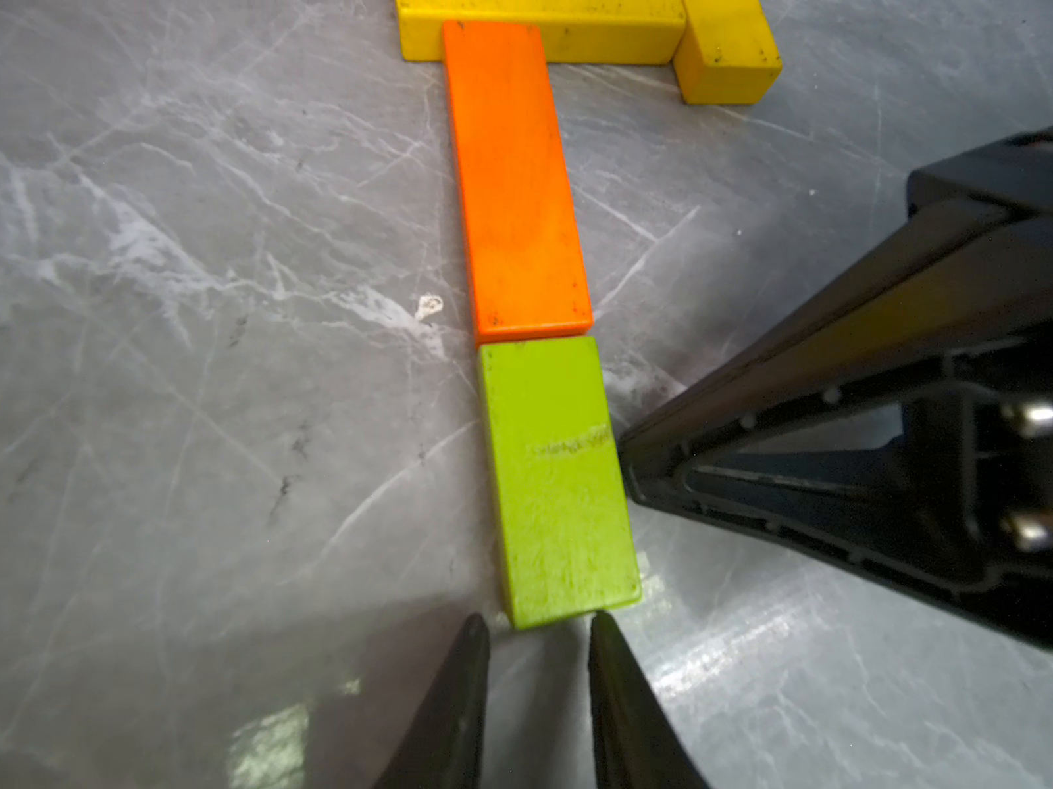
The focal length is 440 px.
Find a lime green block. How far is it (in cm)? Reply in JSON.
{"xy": [570, 568], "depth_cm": 9.5}
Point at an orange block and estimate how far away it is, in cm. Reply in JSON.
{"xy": [526, 272], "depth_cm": 10.9}
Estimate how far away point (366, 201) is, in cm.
12.1
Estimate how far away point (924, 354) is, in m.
0.066
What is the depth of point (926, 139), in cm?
17.2
